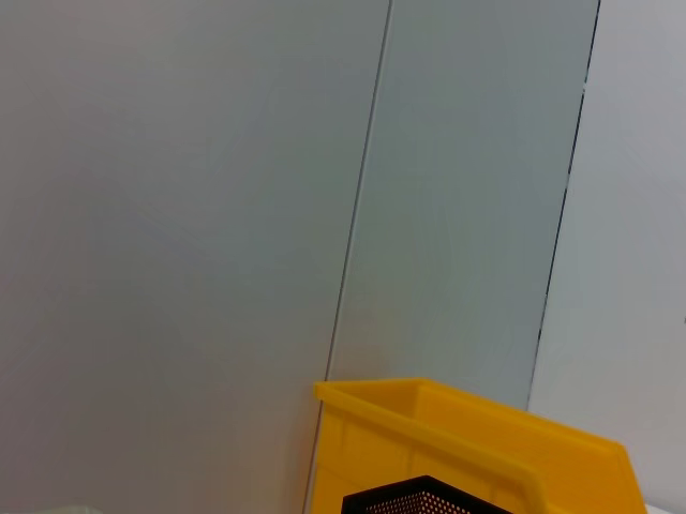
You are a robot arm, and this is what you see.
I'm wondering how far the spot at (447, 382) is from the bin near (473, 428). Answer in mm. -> 132 mm
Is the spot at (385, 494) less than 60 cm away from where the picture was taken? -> Yes
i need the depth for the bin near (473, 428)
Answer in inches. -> 21.5 in
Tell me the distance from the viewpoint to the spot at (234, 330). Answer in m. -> 0.453 m
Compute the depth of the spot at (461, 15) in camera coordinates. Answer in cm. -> 60.9 cm
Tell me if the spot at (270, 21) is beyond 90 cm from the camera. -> No
